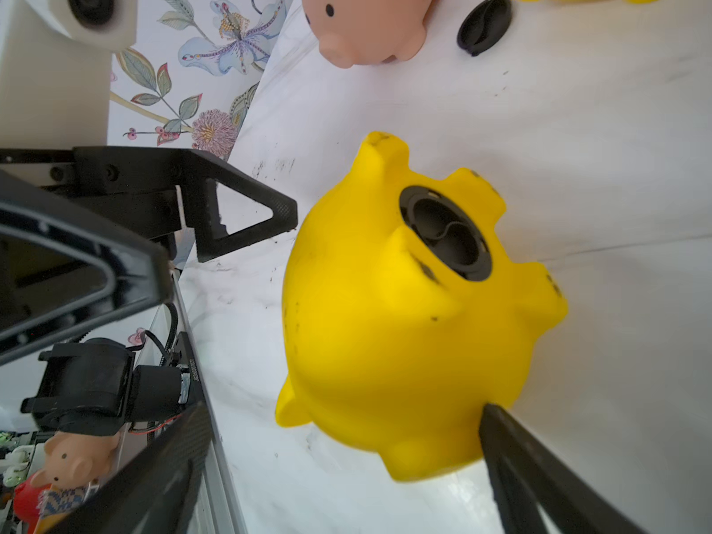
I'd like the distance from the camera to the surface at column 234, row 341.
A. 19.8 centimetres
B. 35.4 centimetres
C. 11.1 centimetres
B
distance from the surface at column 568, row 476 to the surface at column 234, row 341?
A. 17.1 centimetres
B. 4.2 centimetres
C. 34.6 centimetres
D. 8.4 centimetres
C
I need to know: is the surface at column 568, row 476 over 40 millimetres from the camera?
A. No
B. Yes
B
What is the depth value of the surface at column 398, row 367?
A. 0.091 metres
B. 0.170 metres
A
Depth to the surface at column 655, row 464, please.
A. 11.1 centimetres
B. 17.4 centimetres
A
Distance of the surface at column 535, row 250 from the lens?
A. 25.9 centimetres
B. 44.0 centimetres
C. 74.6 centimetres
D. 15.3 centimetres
D
